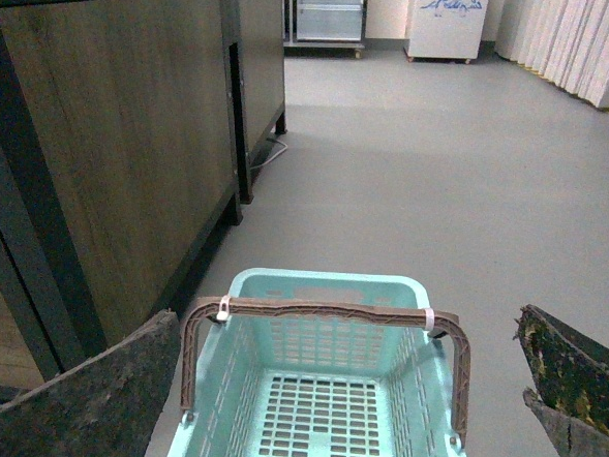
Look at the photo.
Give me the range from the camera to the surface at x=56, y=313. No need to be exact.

46 cm

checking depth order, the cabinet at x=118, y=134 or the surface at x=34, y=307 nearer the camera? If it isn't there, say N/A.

the surface at x=34, y=307

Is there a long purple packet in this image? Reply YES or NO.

NO

